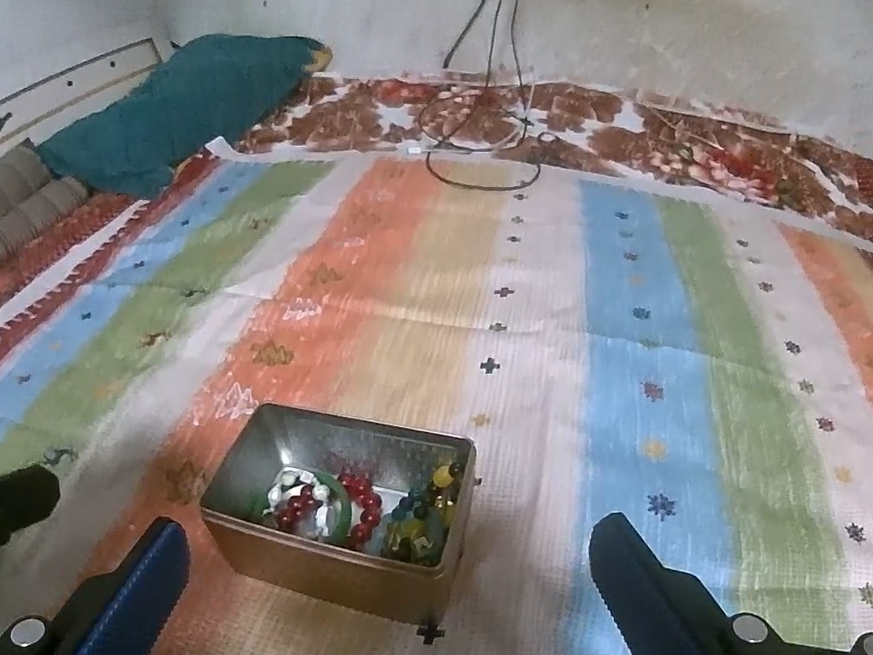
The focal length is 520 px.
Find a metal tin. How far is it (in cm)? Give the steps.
Pixel: (280, 436)
Endpoints: (316, 596), (353, 418)
Apparent span = √((353 - 316)² + (596 - 418)²) = 182 px
Real span ≈ 11.0 cm
Depth = focal length × real span / apparent span = 520 × 11.0 / 182 = 31.4 cm
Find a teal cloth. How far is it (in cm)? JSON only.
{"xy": [220, 84], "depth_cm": 87.8}
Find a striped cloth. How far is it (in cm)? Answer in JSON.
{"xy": [741, 379], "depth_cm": 40.2}
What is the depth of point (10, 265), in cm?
62.5
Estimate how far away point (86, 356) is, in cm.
47.1
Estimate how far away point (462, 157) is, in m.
0.772
